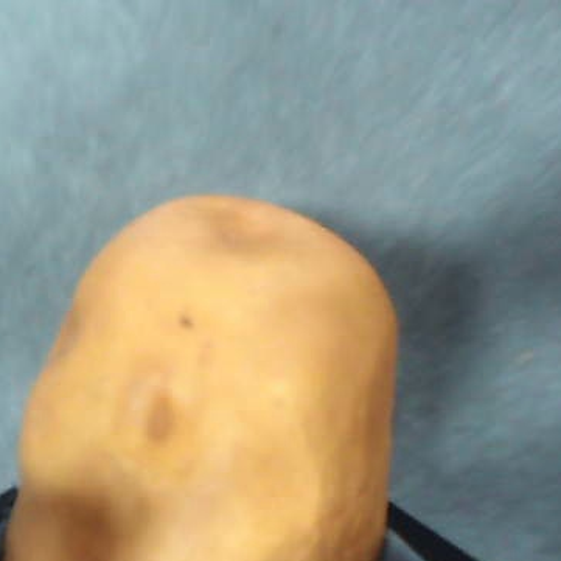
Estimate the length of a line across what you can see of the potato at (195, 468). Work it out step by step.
Actual size ≈ 5.4 cm
Edge pixels: (19, 444), (387, 495)
Size in the image = √((387 − 19)² + (495 − 444)²) = 372 px
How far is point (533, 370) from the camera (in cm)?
14.3
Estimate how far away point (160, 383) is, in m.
0.089
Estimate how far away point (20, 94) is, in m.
0.168
